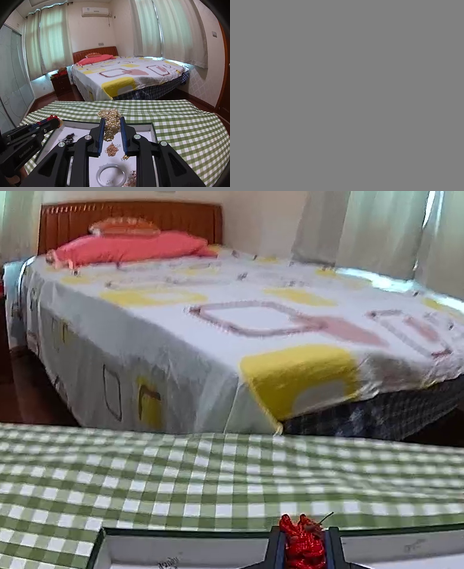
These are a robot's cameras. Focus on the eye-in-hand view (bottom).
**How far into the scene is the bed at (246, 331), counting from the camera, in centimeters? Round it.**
60 cm from the camera.

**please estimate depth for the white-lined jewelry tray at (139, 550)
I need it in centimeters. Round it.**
Depth: 25 cm.

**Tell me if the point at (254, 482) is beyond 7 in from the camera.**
Yes

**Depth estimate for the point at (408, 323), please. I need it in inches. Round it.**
I'd estimate 38 in.

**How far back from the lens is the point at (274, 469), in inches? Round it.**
I'd estimate 15 in.

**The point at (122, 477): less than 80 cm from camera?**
Yes

